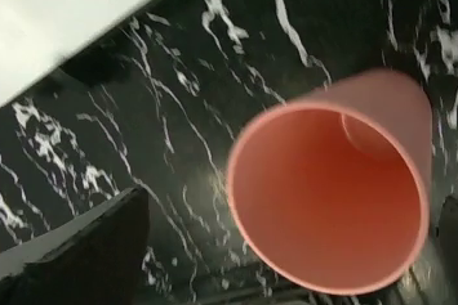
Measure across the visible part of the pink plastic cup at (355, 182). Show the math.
Physical size ≈ 8.6 cm
Endpoints: (227, 182), (428, 182)
Apparent size = 428 - 227 = 201 px
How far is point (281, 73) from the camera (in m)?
0.337
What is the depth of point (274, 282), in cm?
39.7
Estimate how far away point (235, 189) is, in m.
0.225
